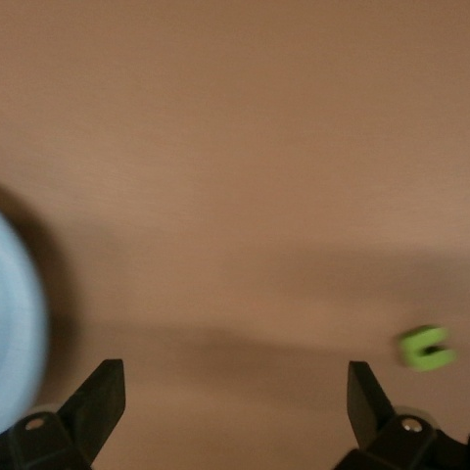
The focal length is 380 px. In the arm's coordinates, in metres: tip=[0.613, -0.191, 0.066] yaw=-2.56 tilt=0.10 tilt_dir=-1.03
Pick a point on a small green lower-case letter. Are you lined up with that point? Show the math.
Small green lower-case letter: at (423, 352)
Going straight down, the gripper lands at: (243, 340)
Offset right in the picture ≈ 0.112 m
Offset up in the picture ≈ -0.009 m
Picture right, in the arm's axes = (cos(yaw), sin(yaw)) = (cos(-2.56), sin(-2.56)) = (-0.836, -0.549)
Picture up, in the arm's axes = (-sin(yaw), cos(yaw)) = (0.549, -0.836)
Move = offset right · picture right + offset up · picture up = 0.112 · (-0.836, -0.549) + (-0.009) · (0.549, -0.836) = (-0.099, -0.054) m
Goal = tip + move = (0.613, -0.191) + (-0.099, -0.054) = (0.514, -0.245) m
Length of the move = √((-0.099)² + (-0.054)²) = 0.113 m
Lined up (within 0.02 m)? 0.113 ≥ 0.02, so no
